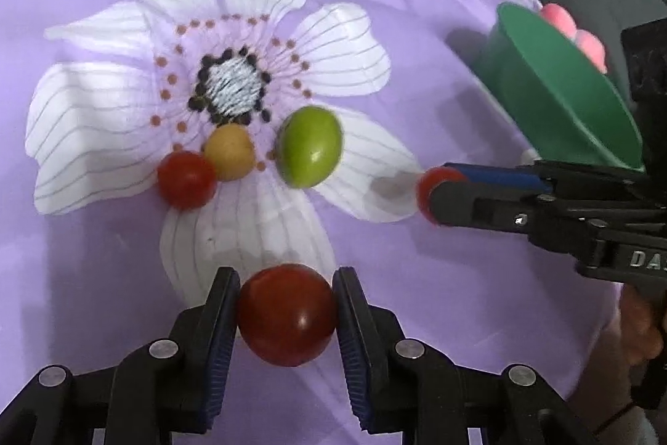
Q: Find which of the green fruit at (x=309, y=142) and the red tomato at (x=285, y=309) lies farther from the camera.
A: The green fruit.
